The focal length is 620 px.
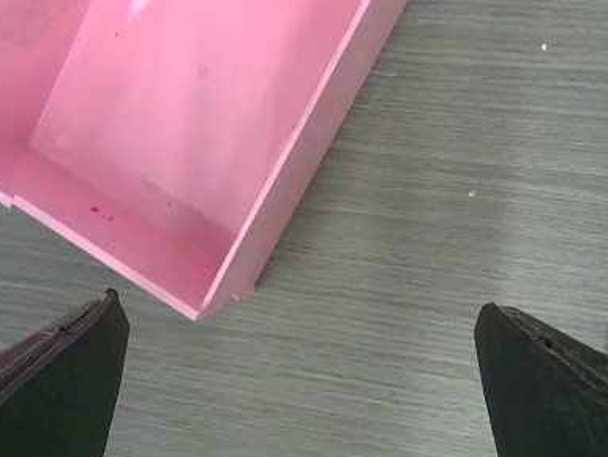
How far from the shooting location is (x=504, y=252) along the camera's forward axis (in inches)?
11.13

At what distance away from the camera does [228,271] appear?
0.790 ft

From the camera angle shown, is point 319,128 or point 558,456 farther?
point 319,128

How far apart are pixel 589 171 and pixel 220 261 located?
17.7 cm

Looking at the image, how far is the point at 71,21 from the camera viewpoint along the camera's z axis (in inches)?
12.32

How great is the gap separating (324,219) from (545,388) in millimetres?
198

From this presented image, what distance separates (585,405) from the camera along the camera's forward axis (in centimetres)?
9.2

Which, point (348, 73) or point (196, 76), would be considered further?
point (196, 76)

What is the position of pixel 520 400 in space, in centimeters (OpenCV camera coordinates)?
(4.3, 3.4, 12.0)

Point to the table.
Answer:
(444,177)

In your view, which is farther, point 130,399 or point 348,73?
point 130,399

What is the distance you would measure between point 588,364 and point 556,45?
0.703ft

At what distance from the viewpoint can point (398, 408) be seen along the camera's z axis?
0.969 ft

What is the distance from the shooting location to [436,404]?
291 mm

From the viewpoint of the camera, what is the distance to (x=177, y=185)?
31.3 cm

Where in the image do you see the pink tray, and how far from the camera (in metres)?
(177, 83), 0.311 metres

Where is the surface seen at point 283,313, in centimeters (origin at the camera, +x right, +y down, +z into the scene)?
(-1.0, 4.2, 30.6)

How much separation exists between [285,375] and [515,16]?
20.0 cm

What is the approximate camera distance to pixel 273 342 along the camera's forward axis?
0.308 m
